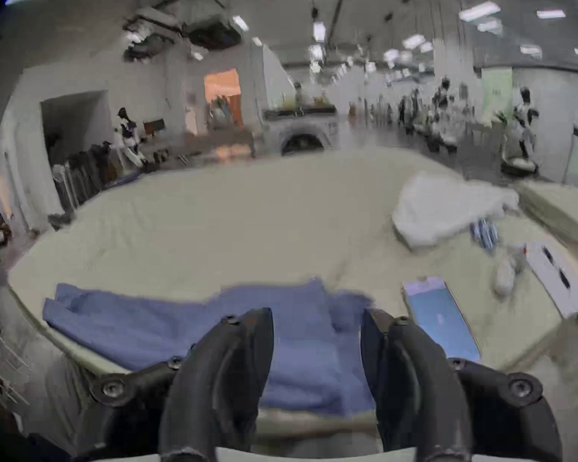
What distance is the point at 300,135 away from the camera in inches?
61.29

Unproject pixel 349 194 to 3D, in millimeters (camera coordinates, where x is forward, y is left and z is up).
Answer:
(572, -167, 101)

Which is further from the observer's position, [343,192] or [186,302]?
[343,192]

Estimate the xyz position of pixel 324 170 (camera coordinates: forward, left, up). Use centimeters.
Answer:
(78.8, -13.4, 23.3)

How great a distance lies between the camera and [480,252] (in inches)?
11.22

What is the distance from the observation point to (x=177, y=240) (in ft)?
1.587

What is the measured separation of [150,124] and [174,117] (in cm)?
100.3

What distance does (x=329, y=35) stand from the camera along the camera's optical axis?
5052 millimetres

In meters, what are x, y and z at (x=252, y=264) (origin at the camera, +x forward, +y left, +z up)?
(0.383, 0.066, -0.061)

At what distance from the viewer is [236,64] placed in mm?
4917

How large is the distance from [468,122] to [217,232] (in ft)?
16.887

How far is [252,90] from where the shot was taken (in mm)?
5374

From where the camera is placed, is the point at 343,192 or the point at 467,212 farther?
the point at 343,192

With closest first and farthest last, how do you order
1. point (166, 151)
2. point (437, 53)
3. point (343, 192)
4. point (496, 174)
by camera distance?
point (343, 192) → point (166, 151) → point (496, 174) → point (437, 53)

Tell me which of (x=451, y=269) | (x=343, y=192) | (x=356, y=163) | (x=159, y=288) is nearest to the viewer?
(x=451, y=269)

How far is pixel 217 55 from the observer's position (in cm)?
475.2

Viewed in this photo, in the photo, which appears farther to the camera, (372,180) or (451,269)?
(372,180)

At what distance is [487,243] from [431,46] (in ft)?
25.242

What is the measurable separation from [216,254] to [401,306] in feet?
1.144

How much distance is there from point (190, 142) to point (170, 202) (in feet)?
3.055

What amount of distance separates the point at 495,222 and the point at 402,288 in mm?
351

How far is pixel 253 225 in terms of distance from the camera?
0.498 m

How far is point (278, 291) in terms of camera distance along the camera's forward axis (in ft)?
0.988
